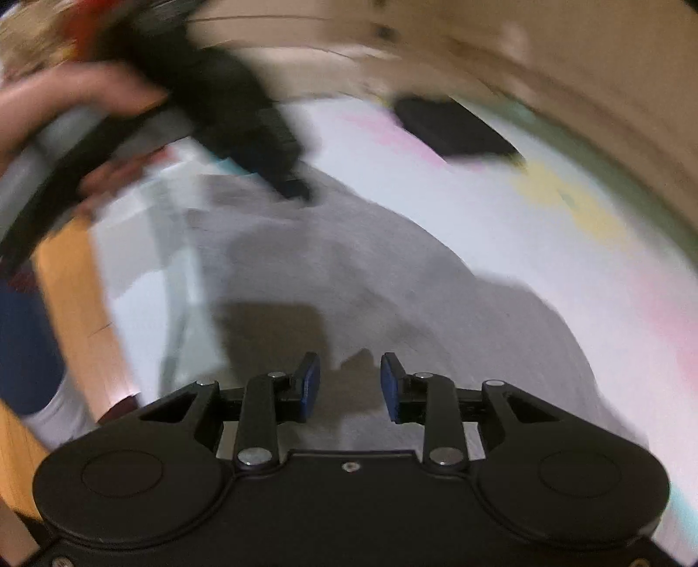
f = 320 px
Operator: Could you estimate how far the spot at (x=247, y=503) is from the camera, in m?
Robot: ~0.044 meters.
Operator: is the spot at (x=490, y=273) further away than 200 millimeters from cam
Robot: Yes.
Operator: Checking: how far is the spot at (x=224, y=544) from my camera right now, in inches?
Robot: ~1.4 inches.
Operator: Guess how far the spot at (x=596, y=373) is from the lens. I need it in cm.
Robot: ~24.0 centimeters.
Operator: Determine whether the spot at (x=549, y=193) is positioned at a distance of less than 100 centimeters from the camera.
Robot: Yes.
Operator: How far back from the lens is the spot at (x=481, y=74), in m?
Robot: ~1.043 meters.
